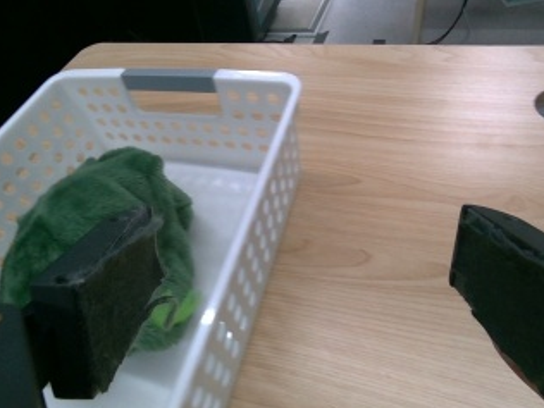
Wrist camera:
1. depth of the spot at pixel [234, 119]
In millimeters, please. Number only.
279
2. Where along the depth axis is the spot at pixel [327, 209], counting from the camera? In millimeters, please. Number only.
275
3. Between the spot at pixel [224, 190] and the spot at pixel [88, 198], which is at greater depth?
spot at pixel [224, 190]
4. How far off is the spot at pixel [439, 370] from whoever took this picture? In millimeters, please. Number only.
198
5. If I'm looking through this camera, how far away is the spot at pixel [434, 97]? In millimeters, please. Number only.
324
6. depth of the spot at pixel [439, 322]
In millimeters, please. Number only.
213
7. In the actual world, the spot at pixel [434, 97] is how far from the spot at pixel [224, 190]? In millimeters, please. Number only.
199
